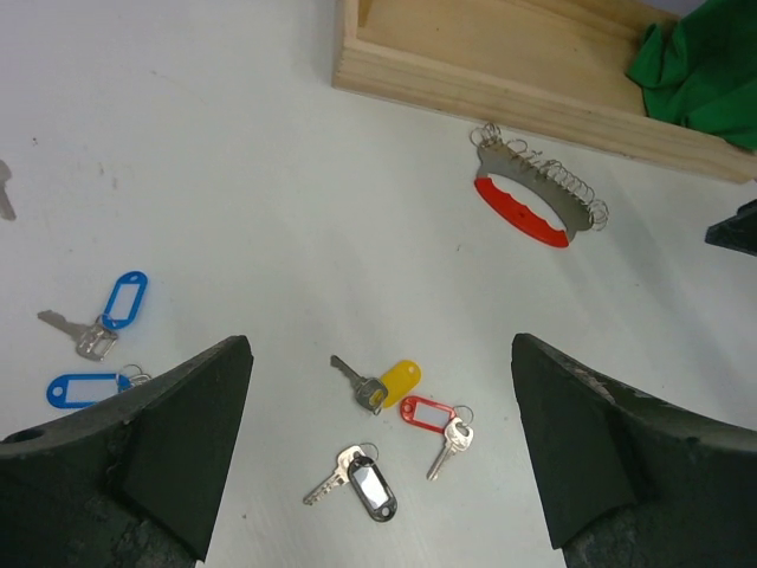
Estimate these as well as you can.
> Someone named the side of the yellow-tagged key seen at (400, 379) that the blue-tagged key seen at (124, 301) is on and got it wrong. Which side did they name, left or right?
right
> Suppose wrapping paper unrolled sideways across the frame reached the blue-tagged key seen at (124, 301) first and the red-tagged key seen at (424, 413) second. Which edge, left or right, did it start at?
left
